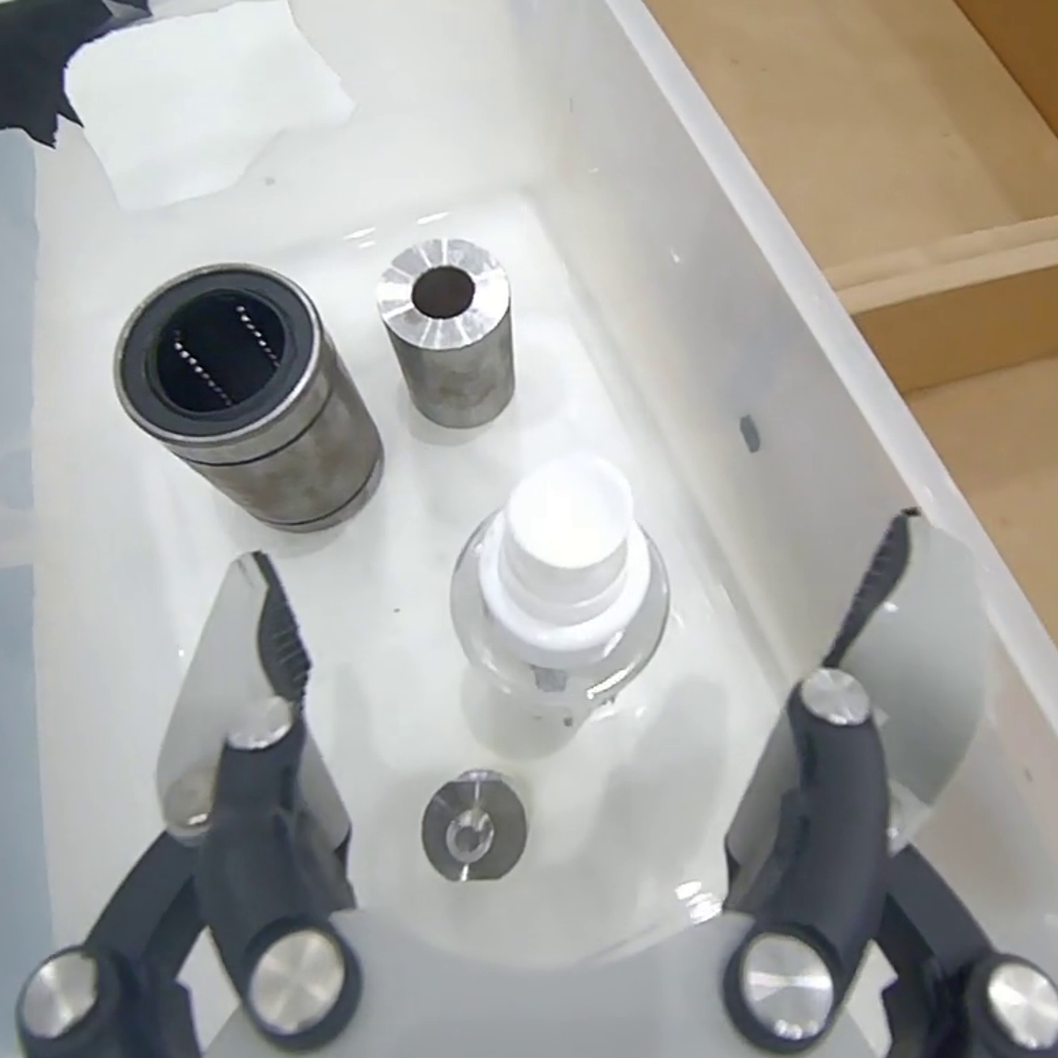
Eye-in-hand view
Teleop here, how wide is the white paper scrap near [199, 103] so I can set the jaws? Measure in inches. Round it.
2 in
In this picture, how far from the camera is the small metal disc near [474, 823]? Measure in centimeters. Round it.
15 cm
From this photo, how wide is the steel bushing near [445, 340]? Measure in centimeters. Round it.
3 cm
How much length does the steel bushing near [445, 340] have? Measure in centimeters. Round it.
6 cm
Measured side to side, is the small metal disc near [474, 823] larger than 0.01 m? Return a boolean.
true
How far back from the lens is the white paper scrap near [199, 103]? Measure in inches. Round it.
7 in
